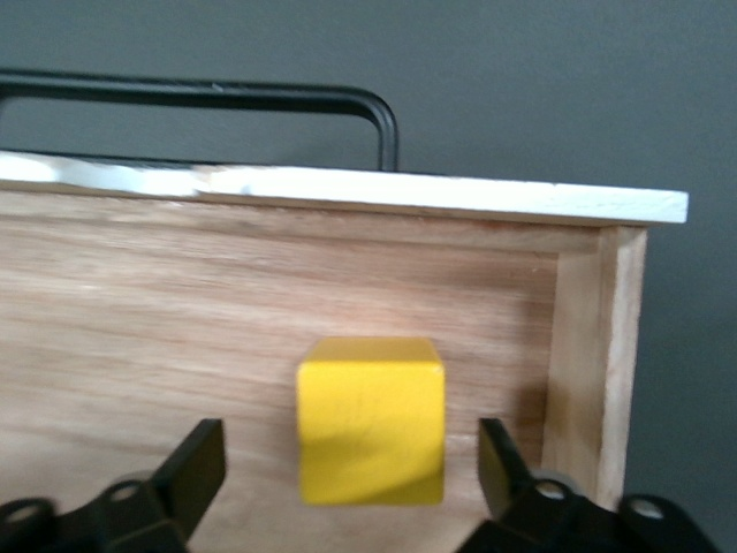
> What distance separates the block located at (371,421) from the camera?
14.4 cm
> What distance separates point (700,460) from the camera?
31.7 cm
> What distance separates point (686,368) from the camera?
30.9 cm
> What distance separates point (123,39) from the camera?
28.7 cm
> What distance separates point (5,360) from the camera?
20.5 cm
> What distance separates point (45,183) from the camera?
13.8 cm
